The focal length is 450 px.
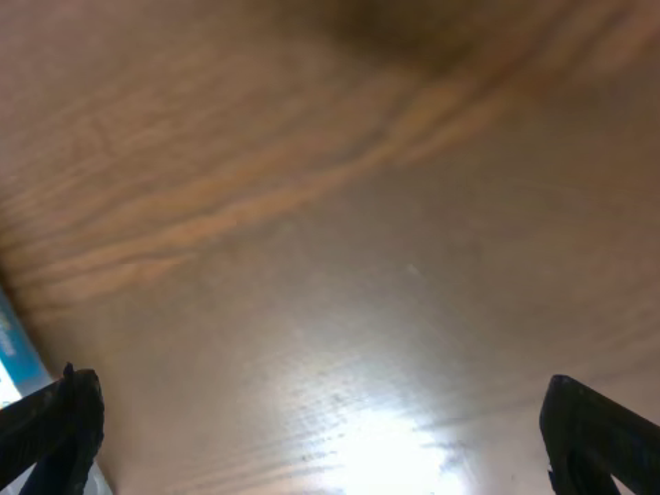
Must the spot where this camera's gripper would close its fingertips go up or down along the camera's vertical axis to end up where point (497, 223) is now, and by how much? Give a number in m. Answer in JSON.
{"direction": "up", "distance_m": 0.049}

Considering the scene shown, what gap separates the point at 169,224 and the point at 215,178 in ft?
0.145

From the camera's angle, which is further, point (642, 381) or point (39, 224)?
point (39, 224)

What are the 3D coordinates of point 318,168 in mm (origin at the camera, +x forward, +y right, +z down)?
(274, -7, -48)

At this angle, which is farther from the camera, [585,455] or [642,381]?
[642,381]

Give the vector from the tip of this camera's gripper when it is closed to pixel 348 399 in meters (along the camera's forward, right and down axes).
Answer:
(0.192, 0.014, 0.063)

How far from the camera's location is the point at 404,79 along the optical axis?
0.261 meters

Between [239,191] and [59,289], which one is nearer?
[239,191]

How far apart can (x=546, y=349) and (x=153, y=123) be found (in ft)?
0.924

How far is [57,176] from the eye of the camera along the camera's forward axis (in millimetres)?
299

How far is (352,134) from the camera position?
269 millimetres

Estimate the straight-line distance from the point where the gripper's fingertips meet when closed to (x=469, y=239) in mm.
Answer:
195

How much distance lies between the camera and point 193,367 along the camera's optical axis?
0.985 feet

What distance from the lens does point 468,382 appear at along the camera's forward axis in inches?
10.85

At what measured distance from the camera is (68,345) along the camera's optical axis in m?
0.312

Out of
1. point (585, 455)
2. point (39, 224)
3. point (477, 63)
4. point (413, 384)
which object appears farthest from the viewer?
point (39, 224)

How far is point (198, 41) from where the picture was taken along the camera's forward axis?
0.276 m

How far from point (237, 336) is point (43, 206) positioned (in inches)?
6.41

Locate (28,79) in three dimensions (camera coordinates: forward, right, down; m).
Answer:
(0.294, -0.204, -0.114)

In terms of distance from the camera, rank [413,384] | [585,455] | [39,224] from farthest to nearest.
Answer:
[39,224], [413,384], [585,455]

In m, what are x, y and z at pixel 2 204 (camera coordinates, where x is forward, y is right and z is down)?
(0.307, -0.232, -0.031)

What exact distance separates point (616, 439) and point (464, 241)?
0.199 meters

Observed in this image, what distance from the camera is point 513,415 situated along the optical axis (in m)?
0.274

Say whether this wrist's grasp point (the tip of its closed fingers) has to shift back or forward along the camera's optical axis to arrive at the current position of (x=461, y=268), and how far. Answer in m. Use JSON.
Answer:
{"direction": "forward", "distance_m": 0.174}

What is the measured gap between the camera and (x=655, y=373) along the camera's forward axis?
260mm

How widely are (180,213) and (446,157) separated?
171 millimetres

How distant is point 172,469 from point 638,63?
0.385 m
